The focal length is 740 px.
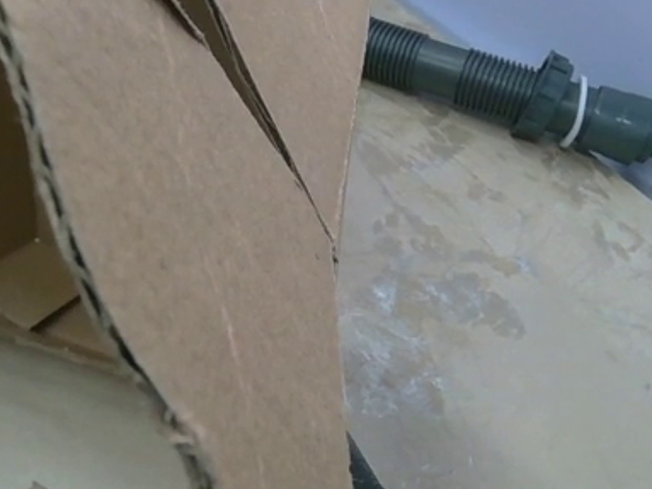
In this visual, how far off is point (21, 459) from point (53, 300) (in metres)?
0.096

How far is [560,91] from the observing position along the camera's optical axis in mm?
559

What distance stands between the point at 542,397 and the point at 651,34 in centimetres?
30.8

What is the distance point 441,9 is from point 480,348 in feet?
1.350

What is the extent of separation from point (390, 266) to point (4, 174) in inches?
9.43

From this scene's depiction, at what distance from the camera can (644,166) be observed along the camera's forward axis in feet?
1.955

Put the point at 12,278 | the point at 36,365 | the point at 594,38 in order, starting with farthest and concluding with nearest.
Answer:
the point at 594,38 > the point at 12,278 > the point at 36,365

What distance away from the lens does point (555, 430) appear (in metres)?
0.411

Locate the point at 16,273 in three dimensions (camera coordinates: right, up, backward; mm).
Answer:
(-185, -18, -440)

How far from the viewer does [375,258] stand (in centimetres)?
48.9

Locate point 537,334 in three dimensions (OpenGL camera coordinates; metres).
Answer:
(0.131, -0.057, -0.457)

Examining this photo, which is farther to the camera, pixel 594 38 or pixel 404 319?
pixel 594 38

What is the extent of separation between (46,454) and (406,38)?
410mm

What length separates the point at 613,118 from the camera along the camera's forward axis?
1.824ft

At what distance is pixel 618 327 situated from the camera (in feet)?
1.538

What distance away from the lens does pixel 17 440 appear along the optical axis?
1.227 feet

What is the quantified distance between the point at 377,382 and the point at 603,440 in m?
0.131

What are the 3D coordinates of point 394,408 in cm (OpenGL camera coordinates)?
(3.8, -9.2, -41.0)

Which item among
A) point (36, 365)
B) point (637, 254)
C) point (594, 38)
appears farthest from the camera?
point (594, 38)

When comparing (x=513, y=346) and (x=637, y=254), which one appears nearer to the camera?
(x=513, y=346)

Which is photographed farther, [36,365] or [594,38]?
[594,38]

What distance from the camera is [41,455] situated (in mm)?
369

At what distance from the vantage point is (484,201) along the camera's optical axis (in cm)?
54.0
